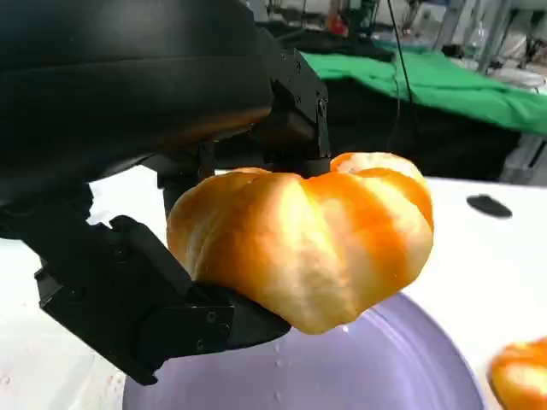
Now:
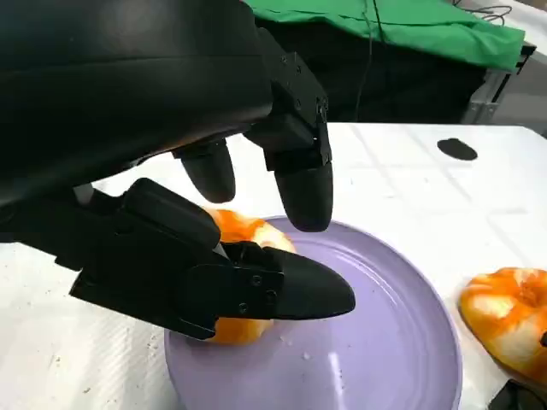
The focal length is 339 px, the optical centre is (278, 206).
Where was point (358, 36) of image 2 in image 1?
[386, 95]
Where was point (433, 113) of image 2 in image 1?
[464, 174]
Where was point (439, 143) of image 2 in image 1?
[469, 198]
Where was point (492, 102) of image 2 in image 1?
[529, 167]
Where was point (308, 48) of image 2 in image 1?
[337, 104]
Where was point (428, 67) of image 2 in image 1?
[458, 128]
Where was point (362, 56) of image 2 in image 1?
[390, 115]
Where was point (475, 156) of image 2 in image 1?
[509, 215]
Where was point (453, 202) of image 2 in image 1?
[483, 259]
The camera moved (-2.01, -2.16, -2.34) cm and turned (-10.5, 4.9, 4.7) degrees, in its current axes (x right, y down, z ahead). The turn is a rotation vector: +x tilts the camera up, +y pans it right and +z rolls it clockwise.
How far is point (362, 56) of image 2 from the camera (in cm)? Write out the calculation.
In image 1: (390, 115)
Lens distortion: small
With the camera's turn undone = (390, 115) rotated by (10.5, -4.9, -4.7) degrees = (355, 39)
Disparity in y = 39 - 56 = -17 px
Pixels from centre = 39 - 206 = -167 px
Depth = (focal length × move down - pixels from centre × move ahead) / disparity = (339 × (-2.16) - (-167) × (-2.34)) / (-17) = (-732.24 - 390.78) / (-17) = -1123.02 / (-17) = 66.1 cm
